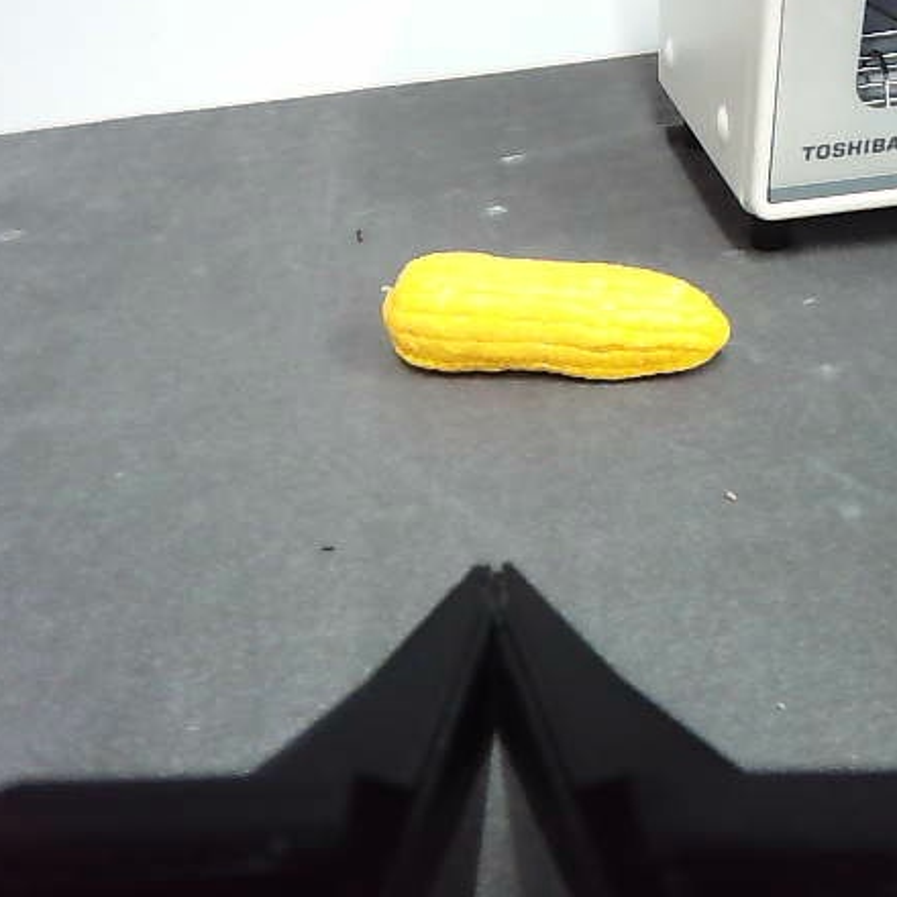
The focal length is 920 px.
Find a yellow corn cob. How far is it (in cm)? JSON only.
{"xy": [461, 310], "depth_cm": 35.7}
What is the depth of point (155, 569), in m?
0.304
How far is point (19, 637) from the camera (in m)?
0.285
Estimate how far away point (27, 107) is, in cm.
72.1
